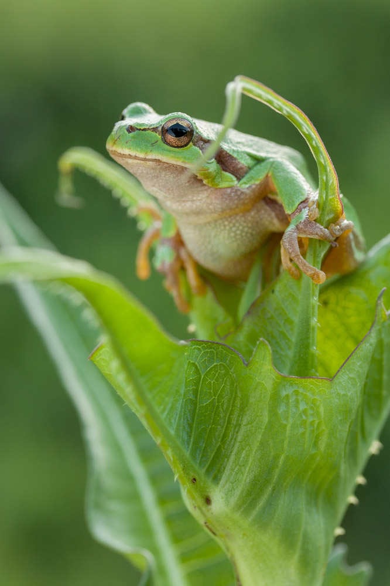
depth of the tree frog seen at (226, 197)
Use a full sentence.

In camera coordinates, the tree frog seen at (226, 197) has a depth of 12.1 centimetres.

